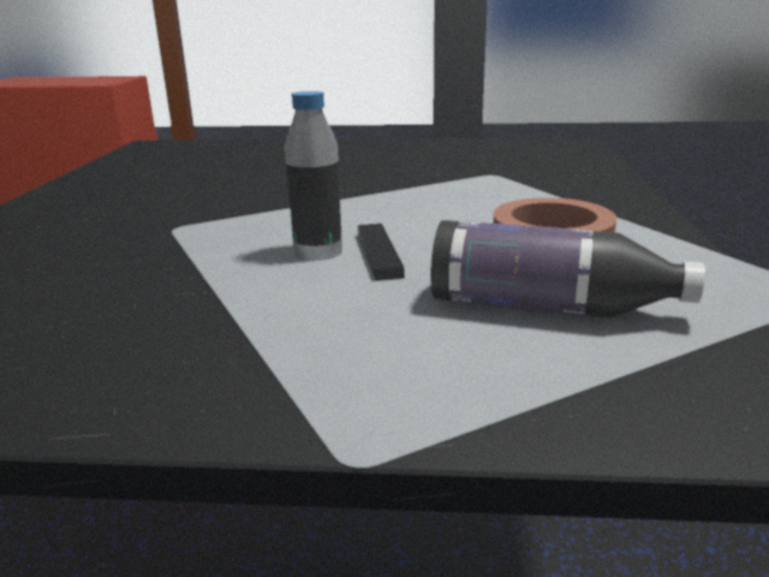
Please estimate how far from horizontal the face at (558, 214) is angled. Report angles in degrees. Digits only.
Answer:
90
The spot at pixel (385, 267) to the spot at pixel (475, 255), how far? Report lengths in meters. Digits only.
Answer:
0.108
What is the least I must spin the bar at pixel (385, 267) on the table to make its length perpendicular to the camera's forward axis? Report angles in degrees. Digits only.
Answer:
81
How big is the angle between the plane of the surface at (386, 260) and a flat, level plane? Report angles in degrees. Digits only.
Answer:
0
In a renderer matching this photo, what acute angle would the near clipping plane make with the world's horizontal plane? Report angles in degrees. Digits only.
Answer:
66
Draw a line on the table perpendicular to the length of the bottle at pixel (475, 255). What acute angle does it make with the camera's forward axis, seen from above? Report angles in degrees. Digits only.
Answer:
17
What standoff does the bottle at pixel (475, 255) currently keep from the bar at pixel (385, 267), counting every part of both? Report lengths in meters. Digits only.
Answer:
0.038
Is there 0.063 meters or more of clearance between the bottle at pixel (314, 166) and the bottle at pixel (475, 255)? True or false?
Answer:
True
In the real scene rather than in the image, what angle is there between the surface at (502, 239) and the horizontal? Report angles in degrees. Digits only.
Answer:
31
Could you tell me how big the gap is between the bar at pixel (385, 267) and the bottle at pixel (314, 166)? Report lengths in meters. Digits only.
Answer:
0.021
